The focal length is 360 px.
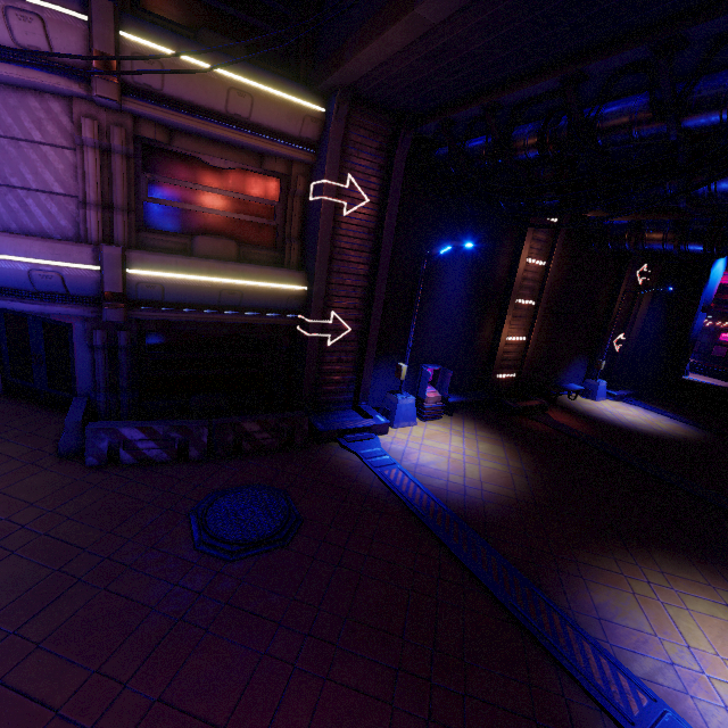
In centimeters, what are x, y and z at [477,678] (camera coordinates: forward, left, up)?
(496, -154, -429)

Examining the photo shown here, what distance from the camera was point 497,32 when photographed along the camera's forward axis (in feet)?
20.6

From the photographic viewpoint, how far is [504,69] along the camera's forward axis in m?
7.34

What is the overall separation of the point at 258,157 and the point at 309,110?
1877 millimetres

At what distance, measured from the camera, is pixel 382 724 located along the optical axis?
432cm

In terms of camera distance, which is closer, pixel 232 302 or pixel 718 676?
pixel 718 676

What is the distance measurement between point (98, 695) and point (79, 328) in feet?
26.9

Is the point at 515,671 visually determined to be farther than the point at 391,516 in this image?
No

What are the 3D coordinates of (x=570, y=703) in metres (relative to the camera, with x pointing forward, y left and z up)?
(4.83, -2.74, -4.51)

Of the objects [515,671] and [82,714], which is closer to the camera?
[82,714]

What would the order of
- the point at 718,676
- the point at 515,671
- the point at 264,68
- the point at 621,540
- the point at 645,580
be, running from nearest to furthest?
the point at 515,671, the point at 718,676, the point at 645,580, the point at 621,540, the point at 264,68

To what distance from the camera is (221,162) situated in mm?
9789

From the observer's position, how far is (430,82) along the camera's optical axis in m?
8.25

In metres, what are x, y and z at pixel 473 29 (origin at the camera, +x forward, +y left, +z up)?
(6.28, -1.89, 5.78)

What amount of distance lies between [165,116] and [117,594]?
31.4 ft

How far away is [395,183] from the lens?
35.7 ft

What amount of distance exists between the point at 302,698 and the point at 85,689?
8.20 feet

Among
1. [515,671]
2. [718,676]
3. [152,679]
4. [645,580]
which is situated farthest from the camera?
[645,580]

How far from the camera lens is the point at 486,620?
230 inches

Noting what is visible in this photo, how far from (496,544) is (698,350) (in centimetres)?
4997

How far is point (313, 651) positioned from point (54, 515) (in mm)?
5335

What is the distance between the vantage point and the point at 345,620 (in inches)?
216

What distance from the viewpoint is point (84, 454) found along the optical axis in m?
8.01
